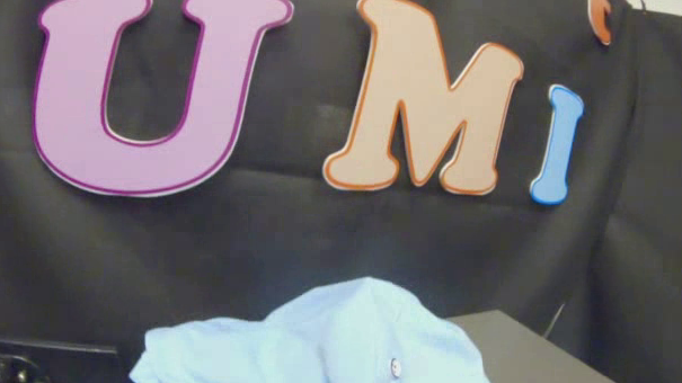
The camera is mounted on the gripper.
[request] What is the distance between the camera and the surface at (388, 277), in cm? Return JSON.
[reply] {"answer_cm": 55.1}
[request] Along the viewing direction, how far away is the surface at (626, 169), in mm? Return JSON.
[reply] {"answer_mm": 813}
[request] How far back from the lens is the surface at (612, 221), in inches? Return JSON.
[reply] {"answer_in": 33.0}
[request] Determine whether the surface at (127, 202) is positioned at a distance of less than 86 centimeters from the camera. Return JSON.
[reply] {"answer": true}
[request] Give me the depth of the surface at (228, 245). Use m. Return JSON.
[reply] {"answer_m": 0.450}
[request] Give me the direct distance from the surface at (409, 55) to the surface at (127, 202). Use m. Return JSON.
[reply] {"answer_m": 0.412}
